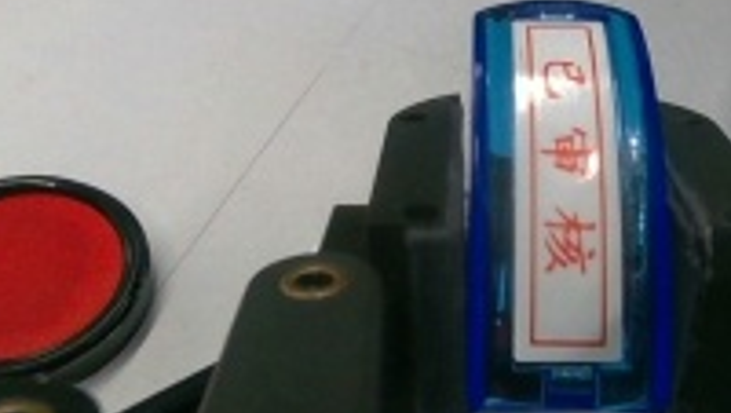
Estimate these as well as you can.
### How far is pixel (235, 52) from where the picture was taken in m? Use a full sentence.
The camera sees pixel (235, 52) at a depth of 0.316 metres.

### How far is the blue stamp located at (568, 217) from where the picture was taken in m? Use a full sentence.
The camera sees the blue stamp located at (568, 217) at a depth of 0.093 metres.

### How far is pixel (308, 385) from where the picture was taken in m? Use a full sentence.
The camera sees pixel (308, 385) at a depth of 0.066 metres.

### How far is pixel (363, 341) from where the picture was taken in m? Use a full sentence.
The camera sees pixel (363, 341) at a depth of 0.072 metres.

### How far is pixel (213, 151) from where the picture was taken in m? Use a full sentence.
The camera sees pixel (213, 151) at a depth of 0.285 metres.

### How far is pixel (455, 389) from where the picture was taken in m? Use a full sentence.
The camera sees pixel (455, 389) at a depth of 0.091 metres.

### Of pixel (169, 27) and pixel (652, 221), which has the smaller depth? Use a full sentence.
Between pixel (652, 221) and pixel (169, 27), the nearer to the camera turns out to be pixel (652, 221).

